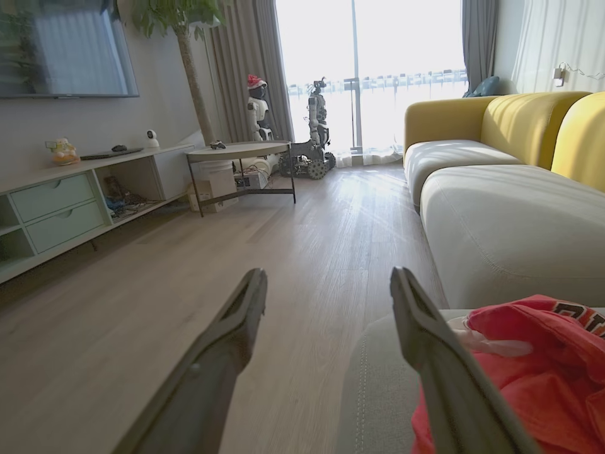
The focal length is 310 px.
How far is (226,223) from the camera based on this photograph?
2171 millimetres

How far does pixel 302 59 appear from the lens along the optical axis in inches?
141.30

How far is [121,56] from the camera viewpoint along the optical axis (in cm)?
228.5

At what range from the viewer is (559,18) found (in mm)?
1784

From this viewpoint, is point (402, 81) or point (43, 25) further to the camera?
point (402, 81)

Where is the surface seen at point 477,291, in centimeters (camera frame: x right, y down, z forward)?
(39.0, 14.5, 66.9)

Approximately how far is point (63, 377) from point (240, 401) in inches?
23.10

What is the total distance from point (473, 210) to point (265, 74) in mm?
3224

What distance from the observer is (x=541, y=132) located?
141.7 centimetres

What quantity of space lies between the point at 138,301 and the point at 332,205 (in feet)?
4.584

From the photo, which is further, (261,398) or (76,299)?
(76,299)

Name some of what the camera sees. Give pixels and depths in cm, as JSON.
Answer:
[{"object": "round table", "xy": [238, 151], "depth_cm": 215.2}]

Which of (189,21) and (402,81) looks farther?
(402,81)

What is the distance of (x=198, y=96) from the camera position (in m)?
2.760

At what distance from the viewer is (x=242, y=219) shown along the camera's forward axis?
2212 mm

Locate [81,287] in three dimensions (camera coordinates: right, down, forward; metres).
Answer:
(-1.031, 0.285, 1.523)

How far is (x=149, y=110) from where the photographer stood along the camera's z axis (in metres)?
2.575

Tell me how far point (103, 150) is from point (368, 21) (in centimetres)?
292.3
